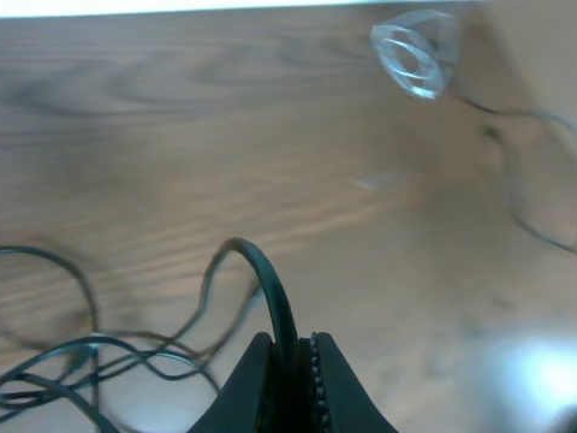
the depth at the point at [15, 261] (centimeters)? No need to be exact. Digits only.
35
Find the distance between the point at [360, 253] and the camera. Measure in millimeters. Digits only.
507
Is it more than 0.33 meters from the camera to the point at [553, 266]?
yes
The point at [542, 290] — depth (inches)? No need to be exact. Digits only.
25
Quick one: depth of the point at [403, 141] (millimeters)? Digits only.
610
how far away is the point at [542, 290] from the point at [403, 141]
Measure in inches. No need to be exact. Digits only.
13
